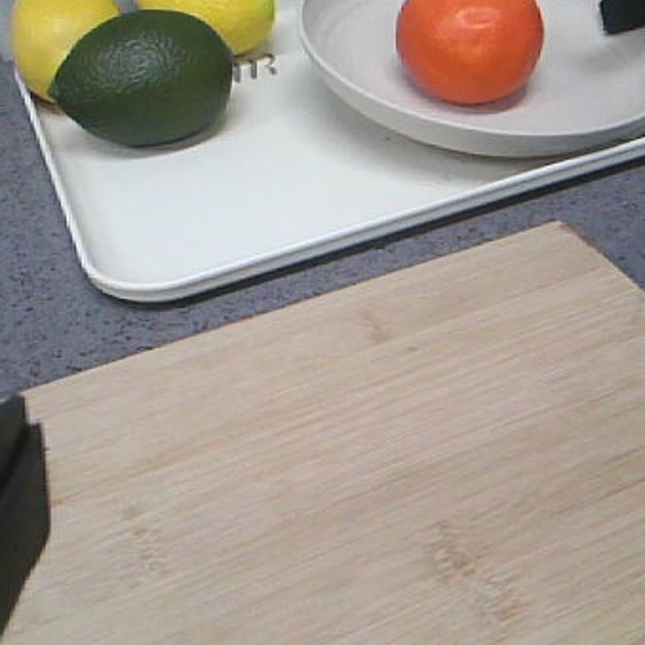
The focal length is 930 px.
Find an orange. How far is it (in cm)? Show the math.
Location: (467, 33)
Edges: (403, 2), (533, 66)
Apparent span = √((533 - 403)² + (66 - 2)²) = 145 px
Real span ≈ 7.1 cm
Depth = focal length × real span / apparent span = 930 × 7.1 / 145 = 45.5 cm
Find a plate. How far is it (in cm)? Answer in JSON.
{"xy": [598, 90], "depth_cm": 49.3}
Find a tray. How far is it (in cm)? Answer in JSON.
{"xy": [293, 181], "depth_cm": 44.0}
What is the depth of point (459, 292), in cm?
34.8
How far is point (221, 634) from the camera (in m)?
0.240
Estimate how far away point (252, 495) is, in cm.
27.6
